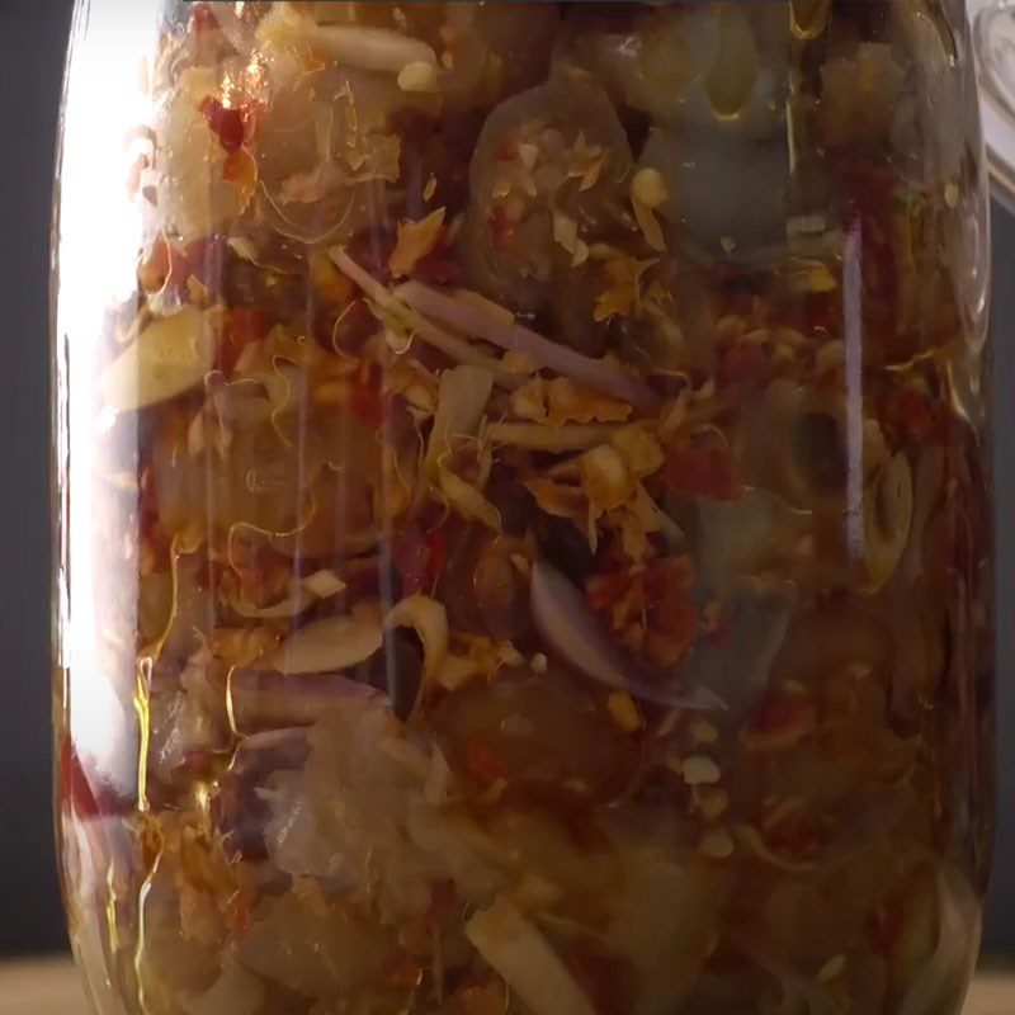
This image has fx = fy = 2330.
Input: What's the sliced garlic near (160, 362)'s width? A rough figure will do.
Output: 7 millimeters
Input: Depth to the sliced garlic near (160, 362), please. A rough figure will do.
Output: 240 millimeters
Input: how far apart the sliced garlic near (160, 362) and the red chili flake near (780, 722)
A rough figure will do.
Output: 73 millimeters
